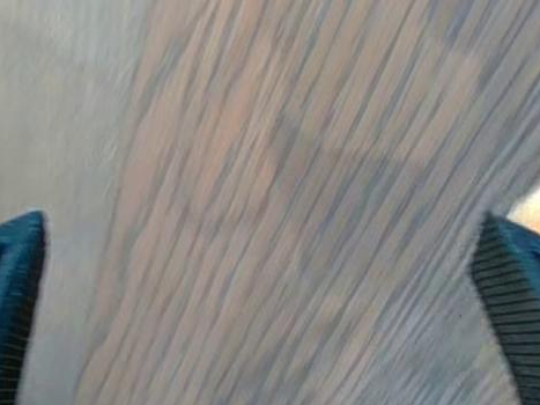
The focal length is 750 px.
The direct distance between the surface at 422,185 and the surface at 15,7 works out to 7 in.
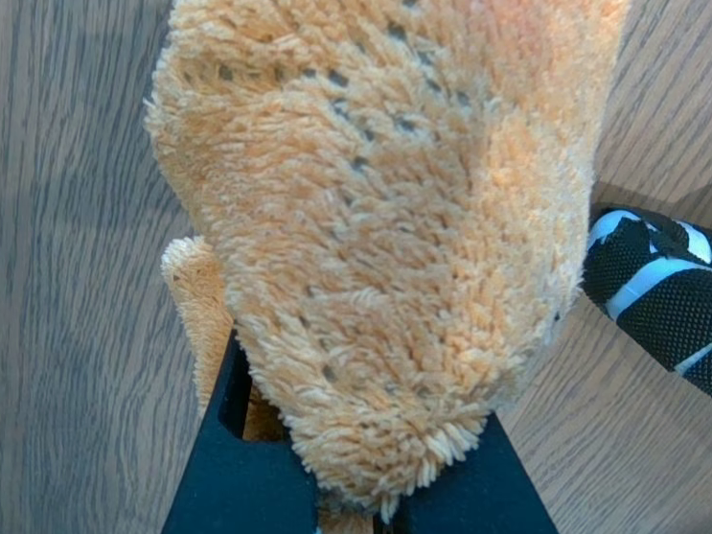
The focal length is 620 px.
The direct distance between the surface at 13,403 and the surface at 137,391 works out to 3 in.
